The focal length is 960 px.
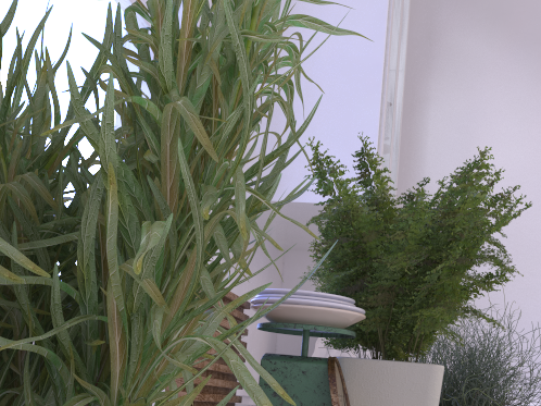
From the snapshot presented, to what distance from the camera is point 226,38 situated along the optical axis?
0.27m

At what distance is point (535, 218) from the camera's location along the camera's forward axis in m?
3.35

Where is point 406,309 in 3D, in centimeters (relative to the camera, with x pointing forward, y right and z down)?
(141, 20, 16)

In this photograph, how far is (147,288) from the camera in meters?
0.23

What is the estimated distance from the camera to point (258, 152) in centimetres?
258

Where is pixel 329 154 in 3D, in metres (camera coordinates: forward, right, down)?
(2.55, 0.16, -0.13)

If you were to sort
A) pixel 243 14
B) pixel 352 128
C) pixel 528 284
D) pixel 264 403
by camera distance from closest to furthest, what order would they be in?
pixel 264 403 → pixel 243 14 → pixel 352 128 → pixel 528 284

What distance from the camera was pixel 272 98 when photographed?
0.27 m

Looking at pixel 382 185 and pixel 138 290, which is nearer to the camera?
pixel 138 290

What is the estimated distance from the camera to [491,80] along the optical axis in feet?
11.4

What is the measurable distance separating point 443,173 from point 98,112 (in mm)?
3277

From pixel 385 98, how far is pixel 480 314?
113cm

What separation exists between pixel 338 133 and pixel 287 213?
29 centimetres

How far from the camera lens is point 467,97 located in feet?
11.4

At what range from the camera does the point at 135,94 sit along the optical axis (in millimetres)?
270

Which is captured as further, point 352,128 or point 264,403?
point 352,128

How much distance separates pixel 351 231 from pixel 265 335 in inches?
73.0

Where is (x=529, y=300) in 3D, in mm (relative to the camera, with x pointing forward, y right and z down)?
(3298, 889, 336)

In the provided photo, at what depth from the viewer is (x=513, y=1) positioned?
3.53m

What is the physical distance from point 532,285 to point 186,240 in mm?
3193

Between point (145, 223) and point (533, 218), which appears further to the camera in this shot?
point (533, 218)

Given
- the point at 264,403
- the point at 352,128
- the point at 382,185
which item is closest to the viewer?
the point at 264,403

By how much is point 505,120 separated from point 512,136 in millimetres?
64
